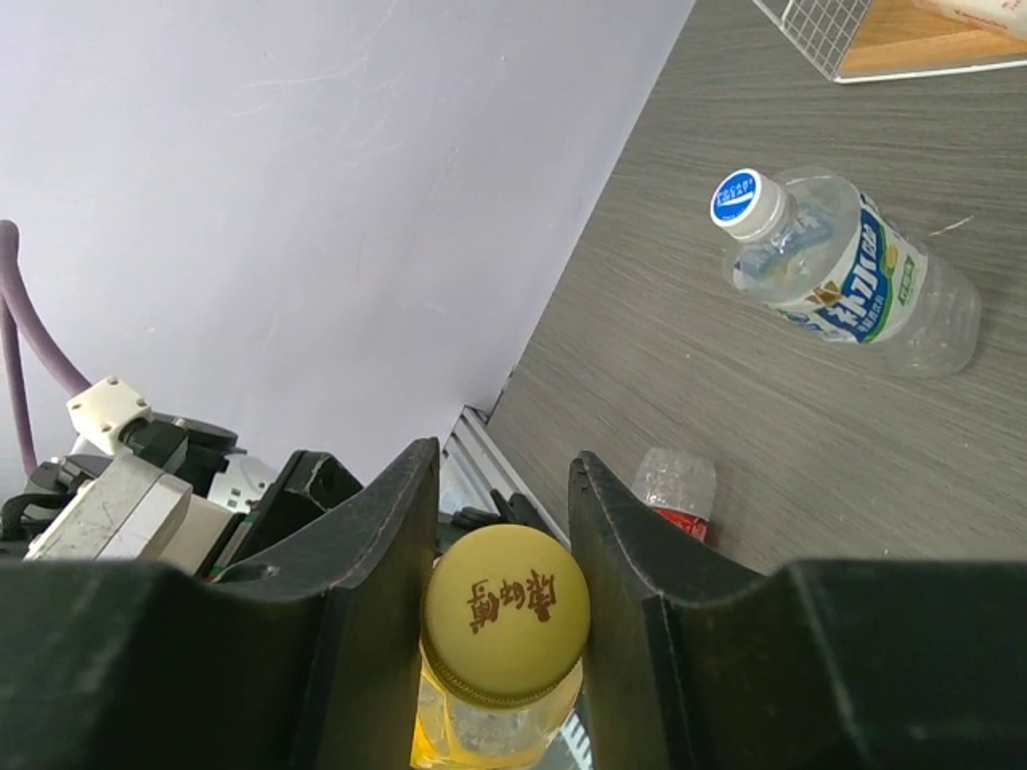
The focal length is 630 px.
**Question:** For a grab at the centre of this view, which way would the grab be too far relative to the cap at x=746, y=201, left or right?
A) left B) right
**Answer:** A

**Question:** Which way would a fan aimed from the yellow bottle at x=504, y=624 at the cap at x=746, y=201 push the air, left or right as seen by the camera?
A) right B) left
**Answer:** A

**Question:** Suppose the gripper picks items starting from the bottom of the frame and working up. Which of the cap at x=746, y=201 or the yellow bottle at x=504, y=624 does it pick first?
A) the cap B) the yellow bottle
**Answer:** B

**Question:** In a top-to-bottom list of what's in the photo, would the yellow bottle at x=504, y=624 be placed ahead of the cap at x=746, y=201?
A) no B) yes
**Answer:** A

